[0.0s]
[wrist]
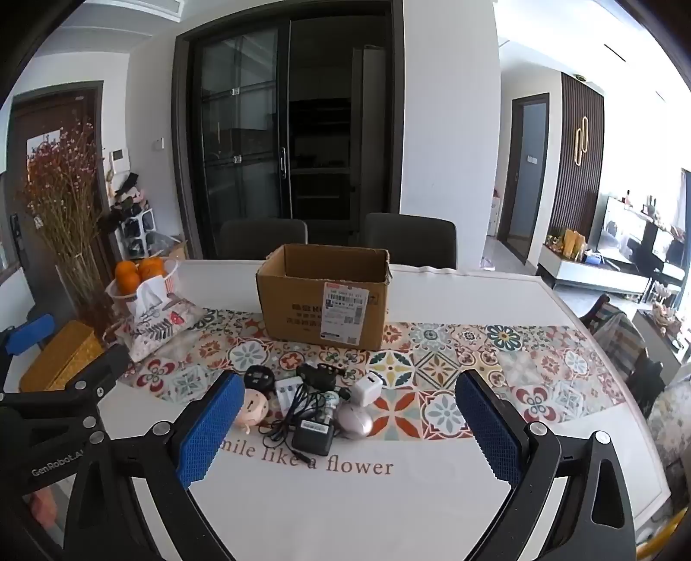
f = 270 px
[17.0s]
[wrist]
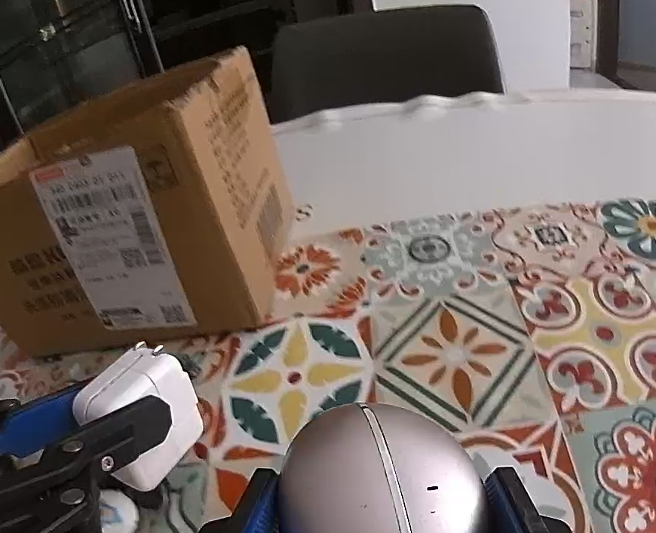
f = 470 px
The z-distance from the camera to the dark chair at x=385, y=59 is 28.4 inches.
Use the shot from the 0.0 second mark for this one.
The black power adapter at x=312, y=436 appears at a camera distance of 12.8 inches.
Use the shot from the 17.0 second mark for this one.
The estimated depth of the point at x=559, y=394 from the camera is 8.3 inches.
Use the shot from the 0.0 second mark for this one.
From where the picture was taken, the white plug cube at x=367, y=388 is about 15.0 inches away.
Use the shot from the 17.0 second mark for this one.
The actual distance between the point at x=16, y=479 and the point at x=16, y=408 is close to 2.4 inches.
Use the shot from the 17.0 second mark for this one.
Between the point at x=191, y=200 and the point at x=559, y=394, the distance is 8.5 inches.
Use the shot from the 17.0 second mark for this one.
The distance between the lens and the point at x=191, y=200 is 9.2 inches.
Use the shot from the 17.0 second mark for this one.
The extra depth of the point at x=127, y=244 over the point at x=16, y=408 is 4.3 inches.
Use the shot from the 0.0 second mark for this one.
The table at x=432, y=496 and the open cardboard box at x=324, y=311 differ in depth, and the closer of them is the table.
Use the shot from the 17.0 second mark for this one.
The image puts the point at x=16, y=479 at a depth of 3.7 inches.
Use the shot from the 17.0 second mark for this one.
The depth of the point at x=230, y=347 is 11.5 inches.
